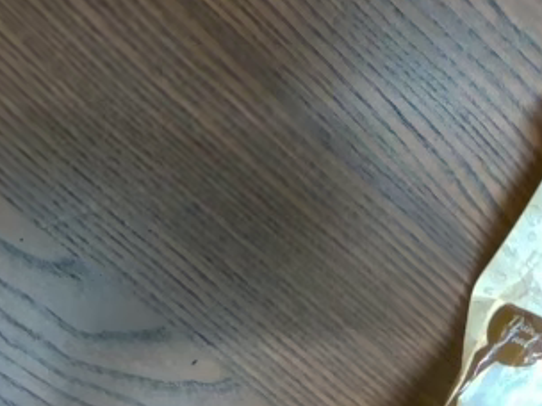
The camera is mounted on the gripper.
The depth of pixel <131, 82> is 180 millimetres.
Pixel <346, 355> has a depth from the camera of 204 millimetres.
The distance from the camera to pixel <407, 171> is 188 millimetres.
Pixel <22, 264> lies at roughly 194 millimetres from the camera.
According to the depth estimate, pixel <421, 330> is 202 millimetres from the camera.
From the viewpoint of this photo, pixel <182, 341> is 202 millimetres away.
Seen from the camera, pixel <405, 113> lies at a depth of 183 millimetres.
